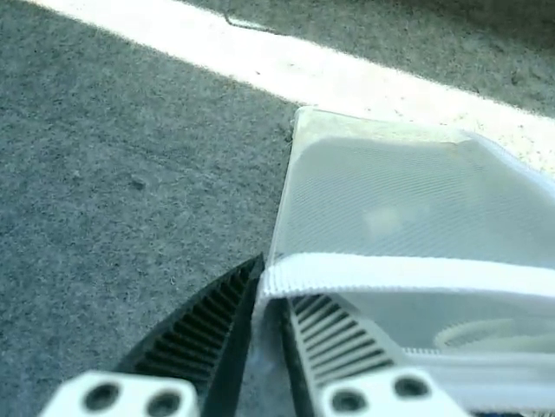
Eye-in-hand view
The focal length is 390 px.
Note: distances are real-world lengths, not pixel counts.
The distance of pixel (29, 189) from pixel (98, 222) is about 5.4 cm.
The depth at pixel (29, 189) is 27.0 cm.
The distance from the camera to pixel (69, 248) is 26.0 cm.
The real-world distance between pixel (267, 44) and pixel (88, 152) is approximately 16.1 cm.
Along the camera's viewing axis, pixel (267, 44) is 31.7 cm out.
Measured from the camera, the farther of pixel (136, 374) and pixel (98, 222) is pixel (98, 222).
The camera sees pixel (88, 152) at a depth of 28.1 cm.
